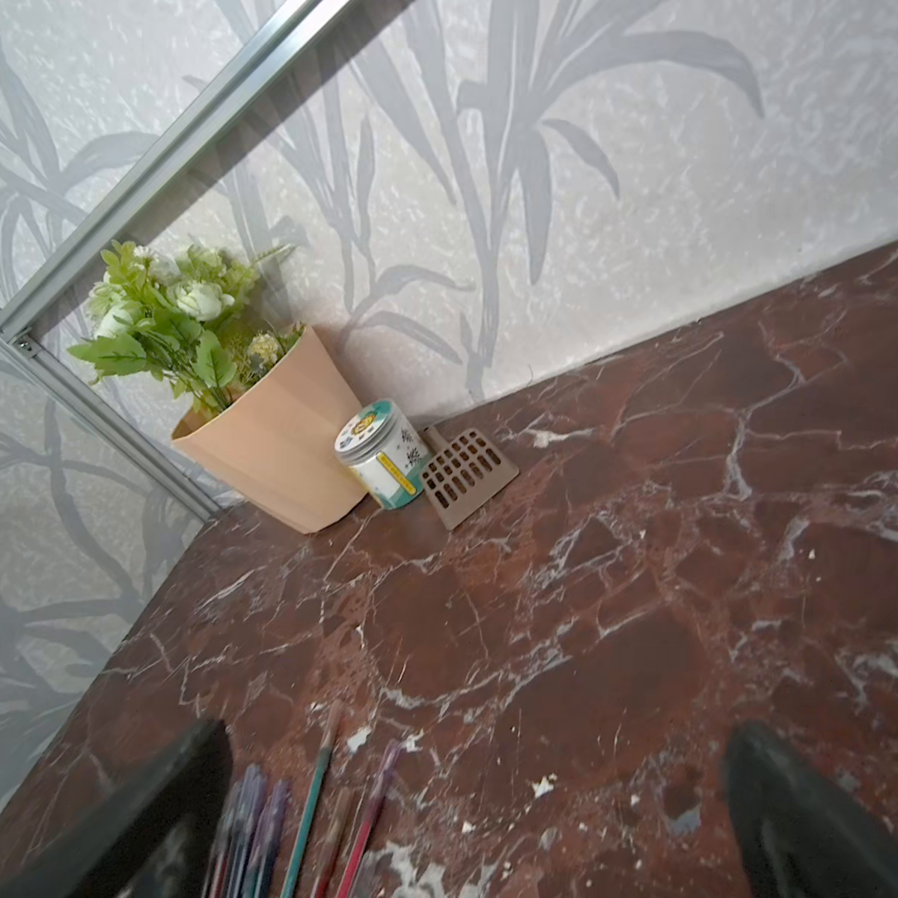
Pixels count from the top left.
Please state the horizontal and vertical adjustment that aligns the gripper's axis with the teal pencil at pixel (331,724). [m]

Shift 0.112 meters left and 0.261 meters down.

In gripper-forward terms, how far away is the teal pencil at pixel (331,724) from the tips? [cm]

Something like 19.8 centimeters.

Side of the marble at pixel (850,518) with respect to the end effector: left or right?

That's right.

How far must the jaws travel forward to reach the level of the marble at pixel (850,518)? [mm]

About 183 millimeters along the axis.

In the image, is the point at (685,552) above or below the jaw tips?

The point at (685,552) appears above the jaw tips in the image.

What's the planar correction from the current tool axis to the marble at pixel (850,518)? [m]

You'd move 0.215 meters right and 0.074 meters down.

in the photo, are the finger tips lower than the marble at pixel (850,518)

Yes.

